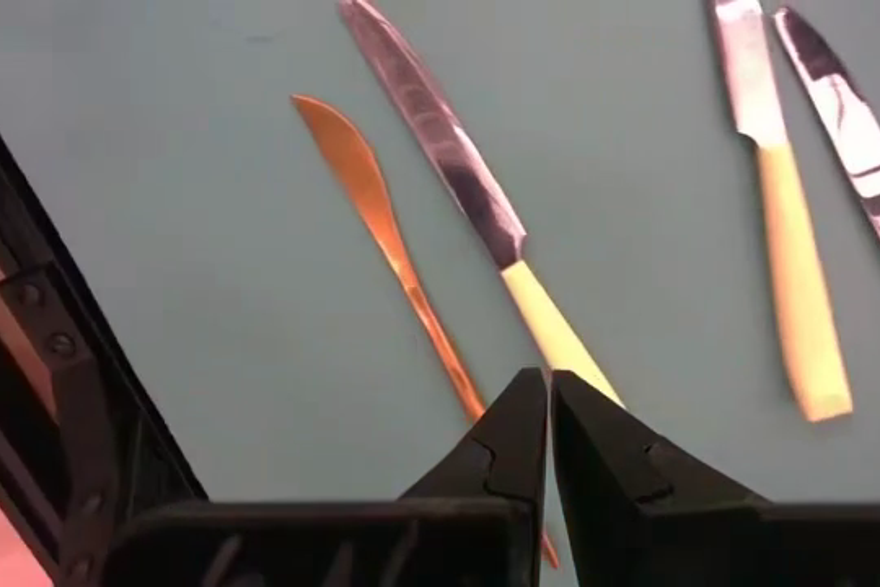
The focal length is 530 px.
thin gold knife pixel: <374, 189>
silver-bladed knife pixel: <447, 155>
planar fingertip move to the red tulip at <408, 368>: Red tulip not found
